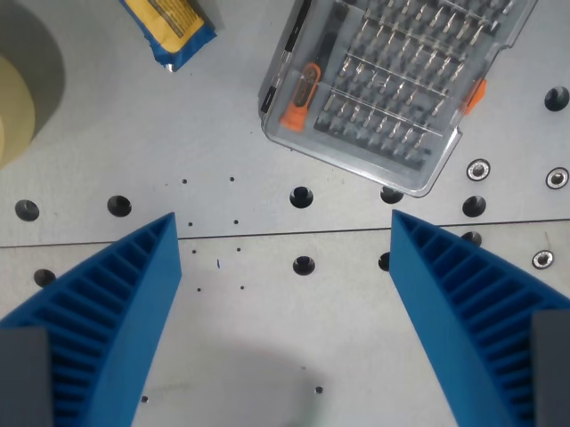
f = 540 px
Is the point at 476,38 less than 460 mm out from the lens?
yes

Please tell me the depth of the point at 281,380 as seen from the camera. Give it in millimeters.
Depth: 486 mm.

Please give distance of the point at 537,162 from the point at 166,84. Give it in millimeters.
Straight line: 277 mm.

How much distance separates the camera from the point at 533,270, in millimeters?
Depth: 443 mm.

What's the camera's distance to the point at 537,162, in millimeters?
The point at 537,162 sits about 405 mm away.

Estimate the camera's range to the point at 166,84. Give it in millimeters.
Roughly 377 mm from the viewpoint.

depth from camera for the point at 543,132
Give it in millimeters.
Maybe 395 mm.

